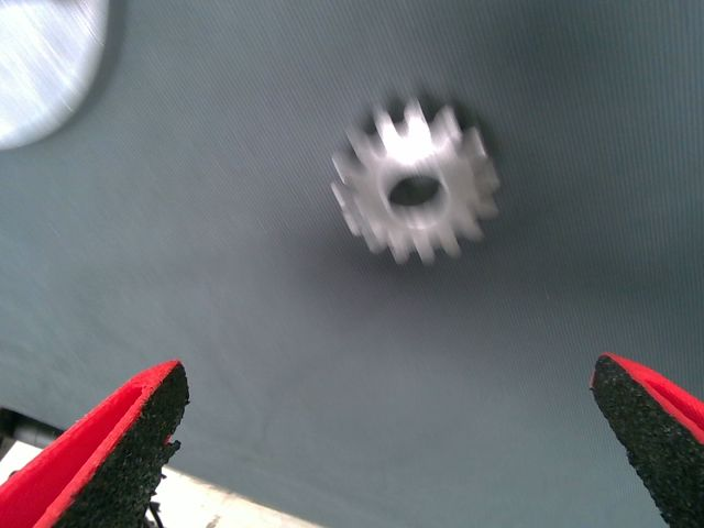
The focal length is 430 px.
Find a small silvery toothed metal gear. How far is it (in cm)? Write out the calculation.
Location: (416, 189)
Opposite edges: (343, 214), (486, 155)
Size in pixels = sqrt((486 - 343)**2 + (214 - 155)**2) = 155 px
Real size ~ 4.0 cm
Distance = focal length * real size / size in pixels = 430 * 4.0 / 155 = 11.1 cm
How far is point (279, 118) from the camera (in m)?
0.128
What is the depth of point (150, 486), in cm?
7.9
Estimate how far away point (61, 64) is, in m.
0.121
